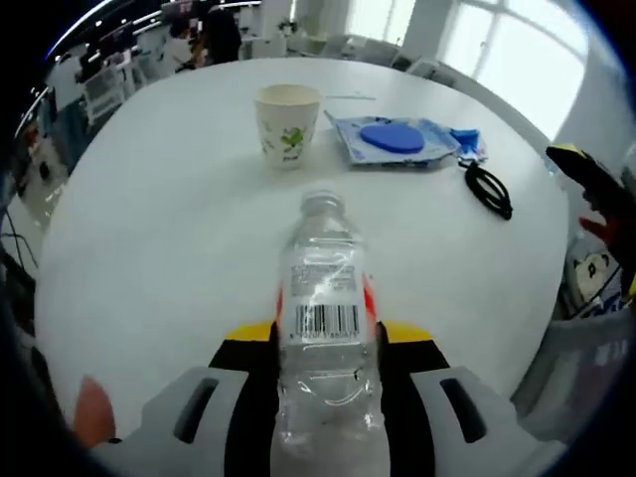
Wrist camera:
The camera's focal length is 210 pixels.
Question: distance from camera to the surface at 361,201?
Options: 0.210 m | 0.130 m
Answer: 0.210 m

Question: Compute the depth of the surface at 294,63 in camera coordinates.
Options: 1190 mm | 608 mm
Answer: 608 mm

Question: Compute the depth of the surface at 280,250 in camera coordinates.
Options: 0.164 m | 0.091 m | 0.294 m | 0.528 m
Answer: 0.164 m

